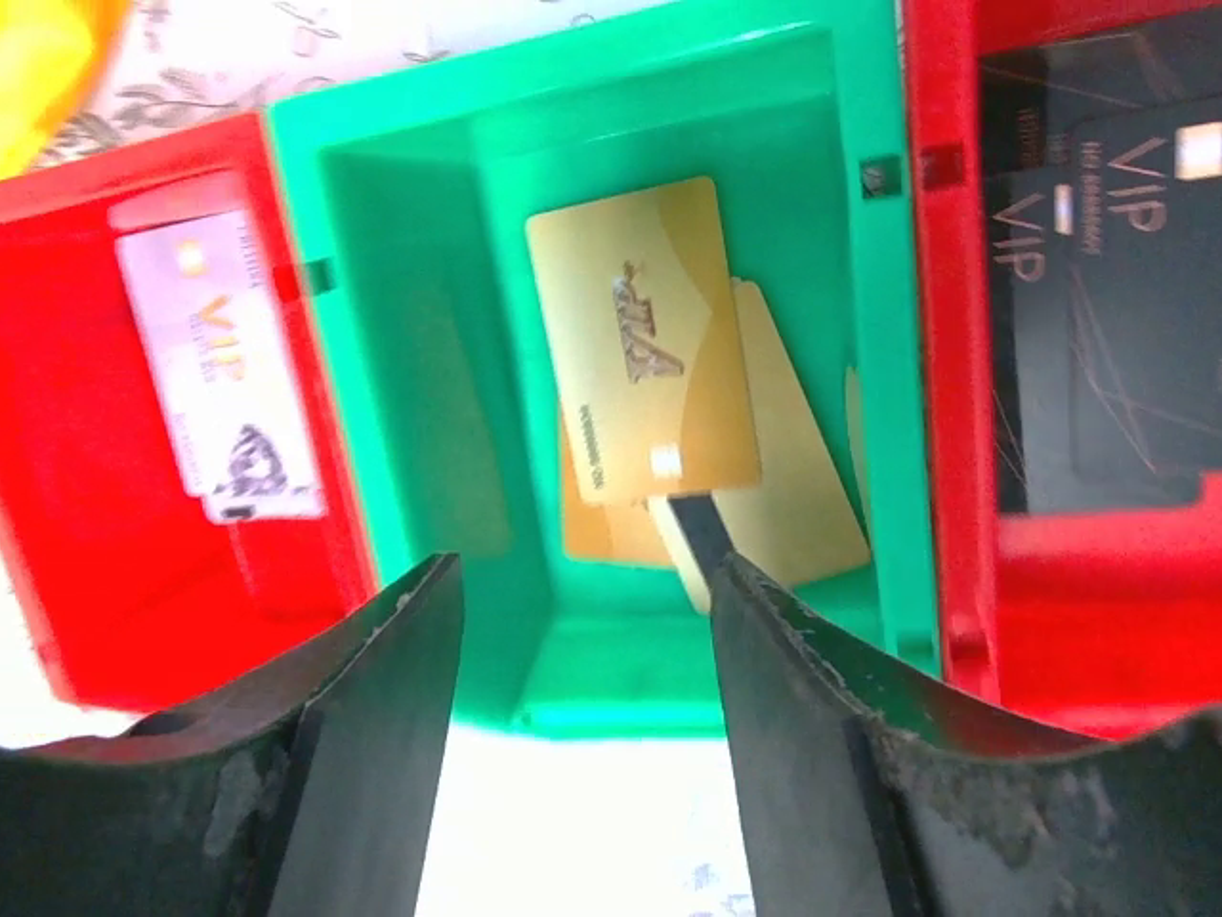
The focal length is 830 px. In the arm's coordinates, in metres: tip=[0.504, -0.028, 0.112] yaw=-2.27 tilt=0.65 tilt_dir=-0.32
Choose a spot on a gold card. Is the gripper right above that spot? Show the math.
Gold card: at (632, 285)
Where the gripper would land: (679, 441)
Gap right in the image ~ -0.013 m
Gap up in the image ~ 0.044 m
Image right, in the arm's axes = (cos(yaw), sin(yaw)) = (cos(-2.27), sin(-2.27)) = (-0.644, -0.765)
Image up, in the arm's axes = (-sin(yaw), cos(yaw)) = (0.765, -0.644)
Move = gap right * image right + gap up * image up = -0.013 * (-0.644, -0.765) + 0.044 * (0.765, -0.644) = (0.042, -0.018) m
New position = tip + move = (0.504, -0.028) + (0.042, -0.018) = (0.546, -0.046) m
Distance to move = sqrt(0.042**2 + (-0.018)**2) = 0.046 m
Lined up (within 0.02 m)? 0.046 >= 0.02, so no
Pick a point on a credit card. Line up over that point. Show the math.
Credit card: at (207, 314)
Where the gripper would land: (679, 441)
Gap right in the image ~ -0.147 m
Gap up in the image ~ 0.035 m
Image right, in the arm's axes = (cos(yaw), sin(yaw)) = (cos(-2.27), sin(-2.27)) = (-0.644, -0.765)
Image up, in the arm's axes = (-sin(yaw), cos(yaw)) = (0.765, -0.644)
Move = gap right * image right + gap up * image up = -0.147 * (-0.644, -0.765) + 0.035 * (0.765, -0.644) = (0.121, 0.090) m
New position = tip + move = (0.504, -0.028) + (0.121, 0.090) = (0.625, 0.062) m
Distance to move = sqrt(0.121**2 + 0.090**2) = 0.151 m
Lined up already (within 0.02 m)? 0.151 >= 0.02, so no
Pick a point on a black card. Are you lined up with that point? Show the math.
Black card: at (1213, 180)
Where the gripper would land: (679, 441)
Gap right in the image ~ 0.121 m
Gap up in the image ~ 0.068 m
Image right, in the arm's axes = (cos(yaw), sin(yaw)) = (cos(-2.27), sin(-2.27)) = (-0.644, -0.765)
Image up, in the arm's axes = (-sin(yaw), cos(yaw)) = (0.765, -0.644)
Move = gap right * image right + gap up * image up = 0.121 * (-0.644, -0.765) + 0.068 * (0.765, -0.644) = (-0.026, -0.136) m
New position = tip + move = (0.504, -0.028) + (-0.026, -0.136) = (0.478, -0.164) m
Distance to move = sqrt((-0.026)**2 + (-0.136)**2) = 0.138 m
Lined up (within 0.02 m)? 0.138 >= 0.02, so no
